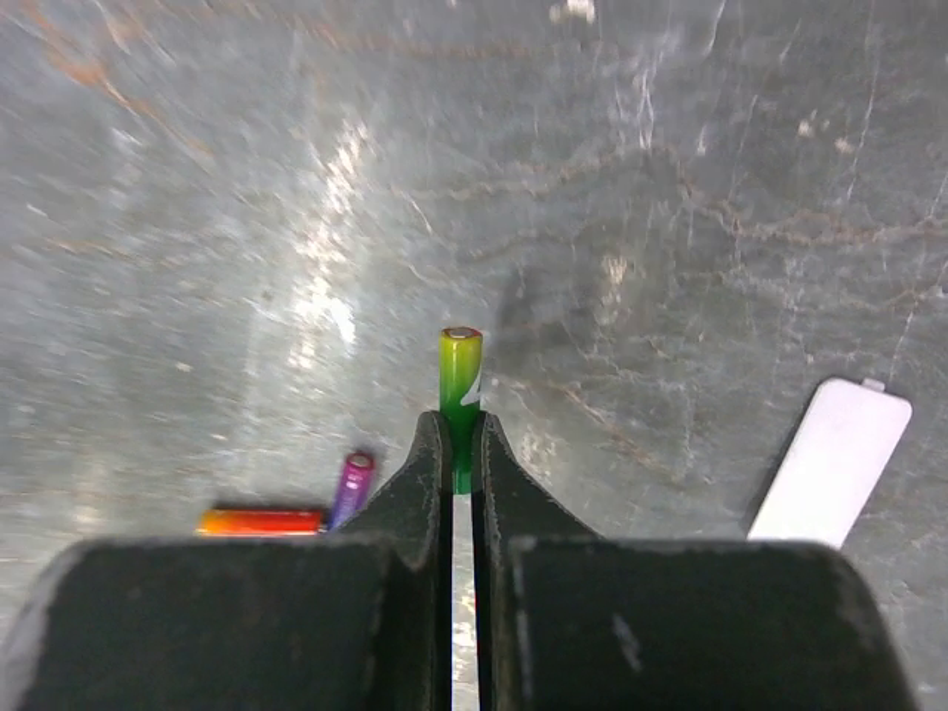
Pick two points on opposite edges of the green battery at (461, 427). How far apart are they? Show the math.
True size ≈ 4.1 cm
Edges: (461, 328), (461, 493)
Apparent size = 493 − 328 = 165 px
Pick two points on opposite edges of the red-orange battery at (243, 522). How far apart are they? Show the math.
True size ≈ 4.3 cm
Edges: (200, 522), (322, 522)
Apparent size = 322 − 200 = 122 px
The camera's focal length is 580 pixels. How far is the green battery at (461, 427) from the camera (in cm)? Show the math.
Depth = focal length × true size / apparent size = 580 × 4.1 / 165 = 14.4 cm
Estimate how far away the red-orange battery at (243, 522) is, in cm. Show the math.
Depth = focal length × true size / apparent size = 580 × 4.3 / 122 = 20.4 cm
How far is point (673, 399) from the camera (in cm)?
17.1
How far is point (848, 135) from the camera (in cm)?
14.4
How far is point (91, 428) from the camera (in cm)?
19.7
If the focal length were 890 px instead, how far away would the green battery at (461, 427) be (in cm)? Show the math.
Depth = focal length × true size / apparent size = 890 × 4.1 / 165 = 22.1 cm
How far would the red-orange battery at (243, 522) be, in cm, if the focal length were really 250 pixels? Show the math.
Depth = focal length × true size / apparent size = 250 × 4.3 / 122 = 8.8 cm
